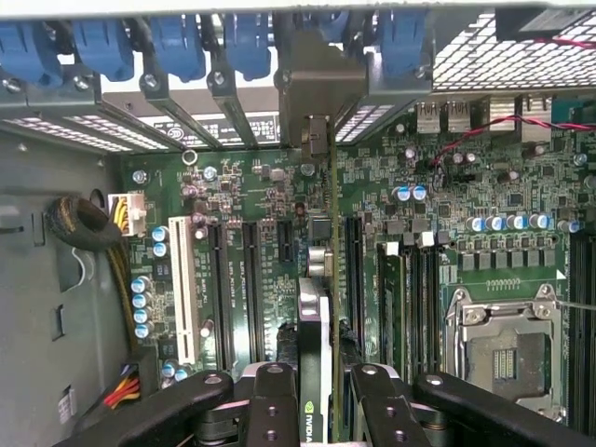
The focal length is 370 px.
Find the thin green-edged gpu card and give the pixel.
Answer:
(317,326)

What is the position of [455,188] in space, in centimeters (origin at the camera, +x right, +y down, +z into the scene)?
(9.8, -2.4, 22.5)

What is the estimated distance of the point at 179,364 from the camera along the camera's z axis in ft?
0.699

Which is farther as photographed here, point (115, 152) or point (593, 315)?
point (593, 315)

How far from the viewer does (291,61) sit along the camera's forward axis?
0.109m

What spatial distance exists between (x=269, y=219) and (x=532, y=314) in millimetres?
177

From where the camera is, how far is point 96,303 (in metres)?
0.196

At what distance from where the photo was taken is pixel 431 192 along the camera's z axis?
0.737 ft

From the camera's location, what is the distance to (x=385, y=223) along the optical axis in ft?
0.736

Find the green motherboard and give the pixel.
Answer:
[466,186]

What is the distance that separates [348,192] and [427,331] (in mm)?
100

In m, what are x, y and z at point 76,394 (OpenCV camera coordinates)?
(-0.106, 0.080, 0.174)

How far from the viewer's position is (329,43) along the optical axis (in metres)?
0.108

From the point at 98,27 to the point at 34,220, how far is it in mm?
95

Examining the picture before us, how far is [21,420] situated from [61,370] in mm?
27

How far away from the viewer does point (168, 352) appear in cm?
22.1

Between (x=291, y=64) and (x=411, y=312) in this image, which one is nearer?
(x=291, y=64)

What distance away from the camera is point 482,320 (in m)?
0.229
